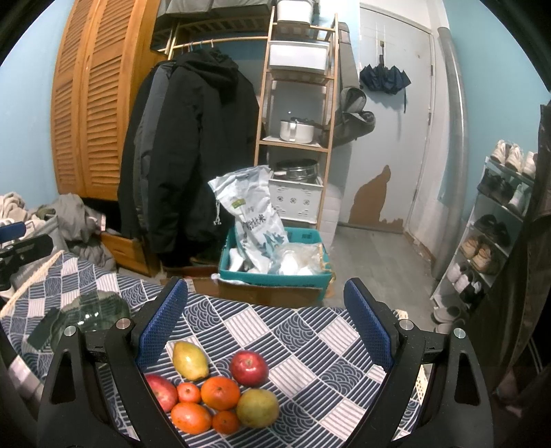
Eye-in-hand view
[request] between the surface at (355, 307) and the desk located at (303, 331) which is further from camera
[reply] desk located at (303, 331)
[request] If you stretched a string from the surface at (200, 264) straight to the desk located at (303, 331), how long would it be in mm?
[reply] 689
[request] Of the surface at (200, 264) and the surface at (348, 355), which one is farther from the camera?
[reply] surface at (200, 264)
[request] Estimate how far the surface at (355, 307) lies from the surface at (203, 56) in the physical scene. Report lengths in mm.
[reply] 858
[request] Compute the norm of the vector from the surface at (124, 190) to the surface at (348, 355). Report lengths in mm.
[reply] 897
